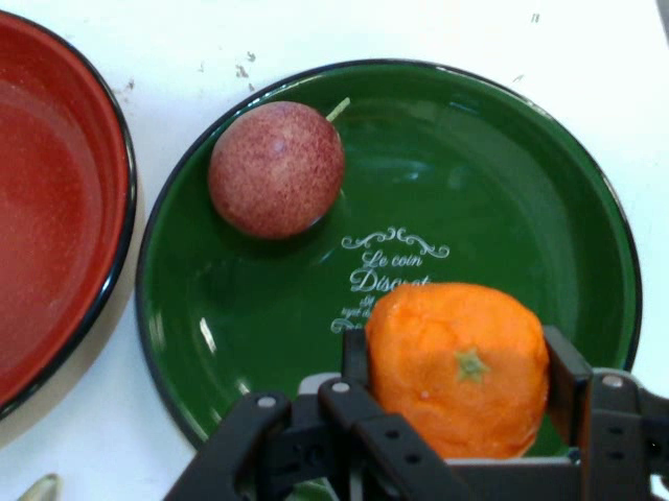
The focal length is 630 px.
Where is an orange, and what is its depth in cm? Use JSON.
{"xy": [458, 354], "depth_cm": 15.4}
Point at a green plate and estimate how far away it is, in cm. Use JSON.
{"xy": [470, 187], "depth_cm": 32.3}
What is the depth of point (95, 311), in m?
0.280
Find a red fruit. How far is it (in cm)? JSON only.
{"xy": [277, 159], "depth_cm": 27.4}
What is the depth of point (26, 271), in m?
0.321
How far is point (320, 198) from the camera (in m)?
0.290
